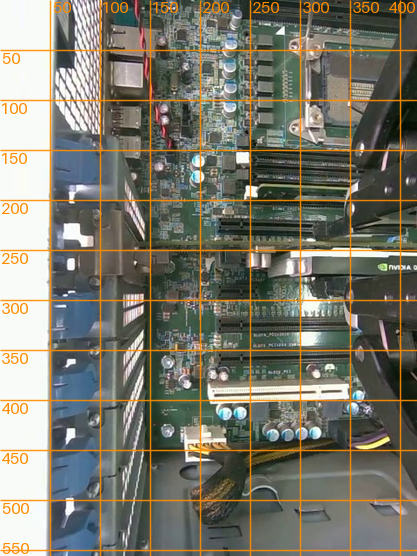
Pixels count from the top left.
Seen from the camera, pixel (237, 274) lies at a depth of 216 millimeters.
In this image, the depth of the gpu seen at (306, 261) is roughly 140 millimeters.
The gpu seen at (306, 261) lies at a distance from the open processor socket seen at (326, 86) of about 153 millimeters.
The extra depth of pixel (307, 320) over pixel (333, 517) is 65 millimeters.
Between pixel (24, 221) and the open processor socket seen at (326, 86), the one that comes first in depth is pixel (24, 221).
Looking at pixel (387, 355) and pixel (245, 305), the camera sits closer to pixel (387, 355).
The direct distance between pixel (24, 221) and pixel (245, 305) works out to 166 millimeters.
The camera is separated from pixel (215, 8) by 221 millimeters.
